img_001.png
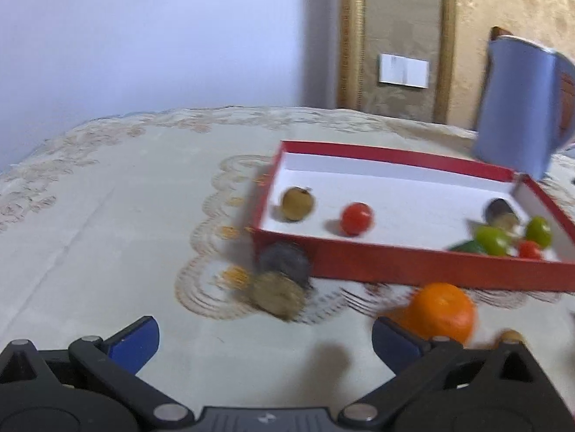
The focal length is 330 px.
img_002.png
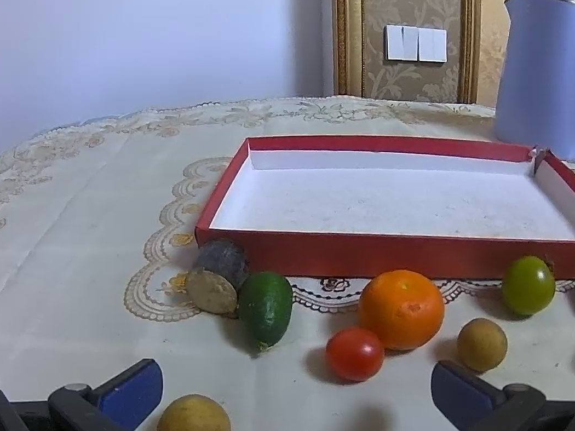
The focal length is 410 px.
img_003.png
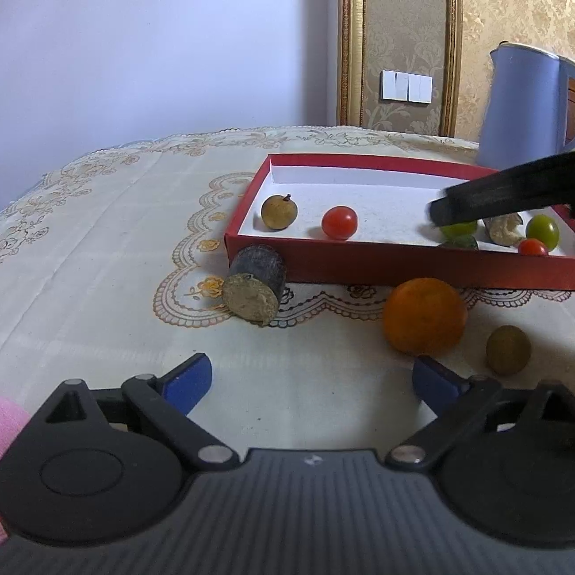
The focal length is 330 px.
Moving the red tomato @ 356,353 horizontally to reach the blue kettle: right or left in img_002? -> right
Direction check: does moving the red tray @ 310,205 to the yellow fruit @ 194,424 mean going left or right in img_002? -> left
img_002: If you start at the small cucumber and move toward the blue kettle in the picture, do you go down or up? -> up
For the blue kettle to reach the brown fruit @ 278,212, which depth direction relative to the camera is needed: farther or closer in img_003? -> closer
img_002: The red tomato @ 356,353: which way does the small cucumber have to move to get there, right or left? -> right
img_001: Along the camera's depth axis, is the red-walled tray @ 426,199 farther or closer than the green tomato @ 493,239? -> farther
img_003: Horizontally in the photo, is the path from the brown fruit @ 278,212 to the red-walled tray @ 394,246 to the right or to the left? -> right
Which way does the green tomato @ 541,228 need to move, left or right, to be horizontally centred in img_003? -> left
